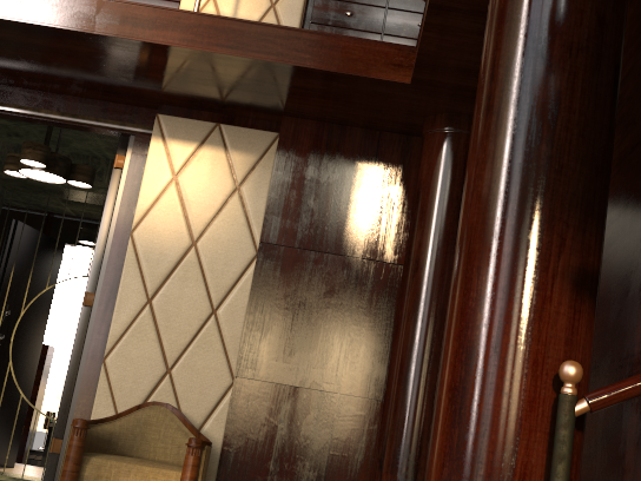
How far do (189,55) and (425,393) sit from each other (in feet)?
5.51

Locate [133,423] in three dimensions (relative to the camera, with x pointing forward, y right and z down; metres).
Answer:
(4.49, -0.79, 0.78)

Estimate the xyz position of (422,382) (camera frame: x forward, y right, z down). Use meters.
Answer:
(4.21, 0.41, 0.57)

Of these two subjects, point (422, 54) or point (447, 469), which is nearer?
point (447, 469)

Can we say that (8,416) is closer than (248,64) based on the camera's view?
No

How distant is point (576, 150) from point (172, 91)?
9.68 ft

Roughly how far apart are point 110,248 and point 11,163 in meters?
1.23

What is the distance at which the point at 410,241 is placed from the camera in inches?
174

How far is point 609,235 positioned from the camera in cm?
250

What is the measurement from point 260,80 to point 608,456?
264 cm

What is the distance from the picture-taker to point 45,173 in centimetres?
573

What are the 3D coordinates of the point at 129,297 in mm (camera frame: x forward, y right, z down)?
(4763, -867, 258)

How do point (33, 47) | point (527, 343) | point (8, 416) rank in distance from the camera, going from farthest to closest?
point (8, 416)
point (33, 47)
point (527, 343)

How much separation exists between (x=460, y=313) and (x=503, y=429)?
256mm

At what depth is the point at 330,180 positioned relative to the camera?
15.7ft

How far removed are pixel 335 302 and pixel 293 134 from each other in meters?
0.80

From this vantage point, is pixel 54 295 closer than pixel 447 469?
No

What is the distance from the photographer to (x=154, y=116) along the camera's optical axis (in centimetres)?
508

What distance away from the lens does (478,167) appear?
2.20m

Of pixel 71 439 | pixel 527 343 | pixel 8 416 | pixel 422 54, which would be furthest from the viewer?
pixel 8 416

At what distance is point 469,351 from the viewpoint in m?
2.08

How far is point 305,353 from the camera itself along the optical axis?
4.61m

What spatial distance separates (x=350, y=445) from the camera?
4.53m
